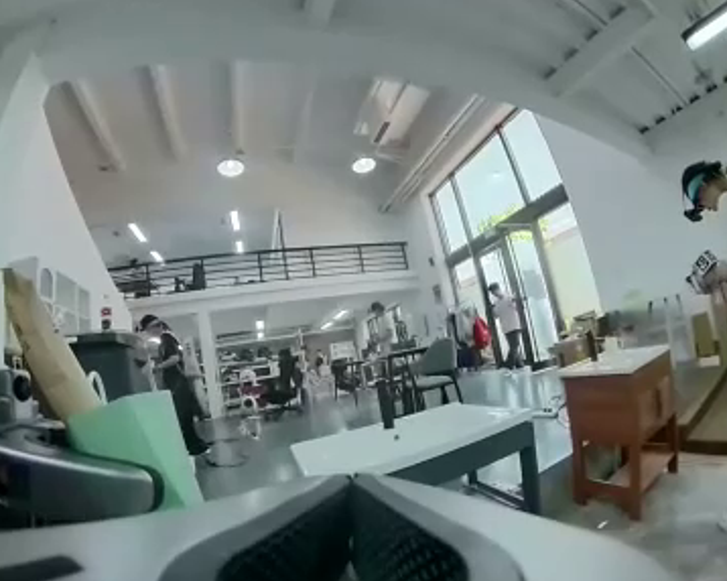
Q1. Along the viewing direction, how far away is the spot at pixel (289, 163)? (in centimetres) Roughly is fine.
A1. About 666 centimetres

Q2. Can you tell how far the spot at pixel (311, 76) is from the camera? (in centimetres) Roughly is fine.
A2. About 470 centimetres

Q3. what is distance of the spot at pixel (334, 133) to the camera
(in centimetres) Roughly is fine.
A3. About 601 centimetres

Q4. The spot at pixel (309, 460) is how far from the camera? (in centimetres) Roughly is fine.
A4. About 79 centimetres

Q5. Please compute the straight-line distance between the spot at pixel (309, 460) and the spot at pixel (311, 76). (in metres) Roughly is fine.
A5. About 5.73 metres

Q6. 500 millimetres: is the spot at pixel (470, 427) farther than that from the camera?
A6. Yes

